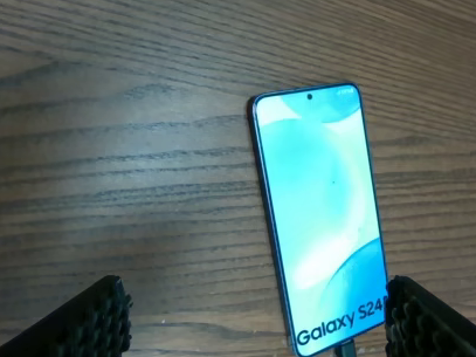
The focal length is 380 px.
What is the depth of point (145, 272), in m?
0.20
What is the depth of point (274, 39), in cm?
22.7
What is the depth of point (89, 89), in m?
0.19
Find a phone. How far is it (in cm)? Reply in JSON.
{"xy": [311, 149], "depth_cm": 22.7}
